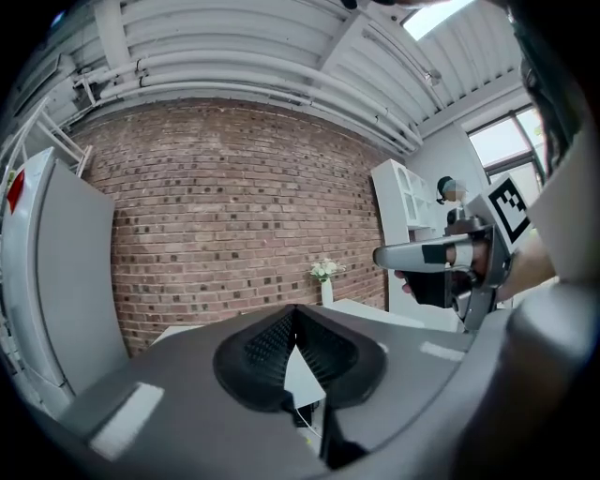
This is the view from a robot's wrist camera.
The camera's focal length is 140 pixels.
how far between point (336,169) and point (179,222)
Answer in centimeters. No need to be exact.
About 131 centimeters
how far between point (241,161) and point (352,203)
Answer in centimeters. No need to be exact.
About 100 centimeters
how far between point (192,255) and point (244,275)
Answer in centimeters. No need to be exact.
About 32 centimeters
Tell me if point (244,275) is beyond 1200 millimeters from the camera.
No
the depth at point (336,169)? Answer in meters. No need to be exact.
About 1.23 meters
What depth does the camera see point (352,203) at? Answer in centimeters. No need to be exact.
About 124 centimeters
